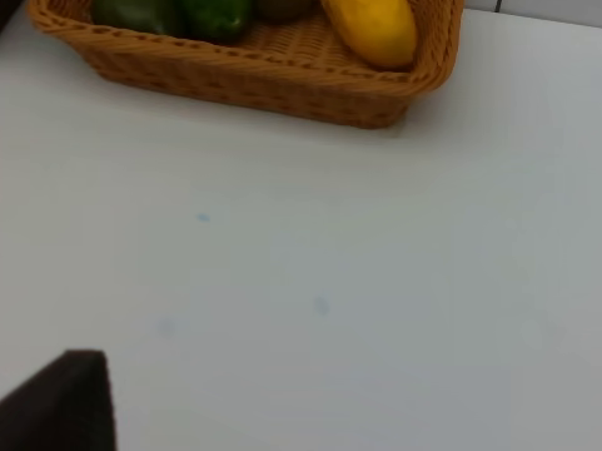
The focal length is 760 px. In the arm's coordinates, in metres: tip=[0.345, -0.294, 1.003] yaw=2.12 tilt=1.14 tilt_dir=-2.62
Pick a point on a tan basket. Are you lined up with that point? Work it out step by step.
Tan basket: at (252, 87)
Spot straight below the gripper: below the image
Gap right in the image ~ -0.047 m
Gap up in the image ~ 0.360 m
Image right, in the arm's axes = (cos(yaw), sin(yaw)) = (cos(2.12), sin(2.12)) = (-0.522, 0.853)
Image up, in the arm's axes = (-sin(yaw), cos(yaw)) = (-0.853, -0.522)
Move = gap right * image right + gap up * image up = -0.047 * (-0.522, 0.853) + 0.360 * (-0.853, -0.522) = (-0.283, -0.228) m
New position = tip + move = (0.345, -0.294) + (-0.283, -0.228) = (0.062, -0.522) m
Length of the move = sqrt((-0.283)**2 + (-0.228)**2) = 0.363 m
Lined up (within 0.02 m)? 0.363 >= 0.02, so no
